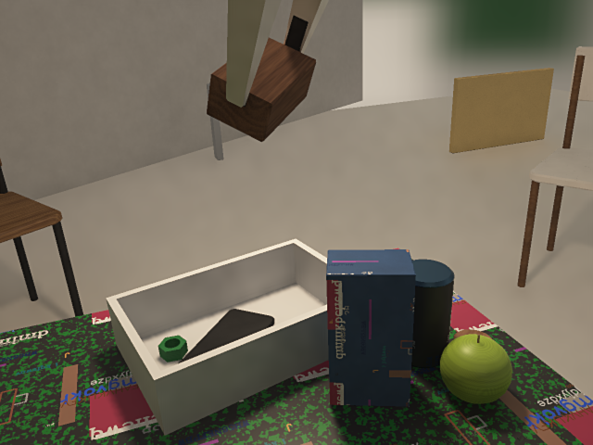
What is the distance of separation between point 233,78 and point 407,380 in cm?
40.6

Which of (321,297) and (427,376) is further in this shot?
(321,297)

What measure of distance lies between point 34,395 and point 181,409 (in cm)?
20.5

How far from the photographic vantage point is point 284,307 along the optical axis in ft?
2.555

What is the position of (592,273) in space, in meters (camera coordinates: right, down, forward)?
(1.186, 0.206, 2.069)

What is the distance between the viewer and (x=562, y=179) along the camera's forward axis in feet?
5.800

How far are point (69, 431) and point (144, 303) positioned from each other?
0.613ft

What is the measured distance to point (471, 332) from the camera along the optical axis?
66.3 centimetres

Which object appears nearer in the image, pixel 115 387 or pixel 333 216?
pixel 115 387

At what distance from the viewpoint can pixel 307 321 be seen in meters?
0.623

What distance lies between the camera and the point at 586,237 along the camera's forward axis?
2370 millimetres

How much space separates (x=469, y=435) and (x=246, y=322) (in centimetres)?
32.7

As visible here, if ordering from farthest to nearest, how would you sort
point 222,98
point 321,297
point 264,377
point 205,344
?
point 321,297
point 205,344
point 264,377
point 222,98

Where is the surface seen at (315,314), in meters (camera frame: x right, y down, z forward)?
(0.023, 0.112, 0.627)

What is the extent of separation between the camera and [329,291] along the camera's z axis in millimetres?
531

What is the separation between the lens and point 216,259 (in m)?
2.351

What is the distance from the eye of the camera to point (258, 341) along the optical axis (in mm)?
591
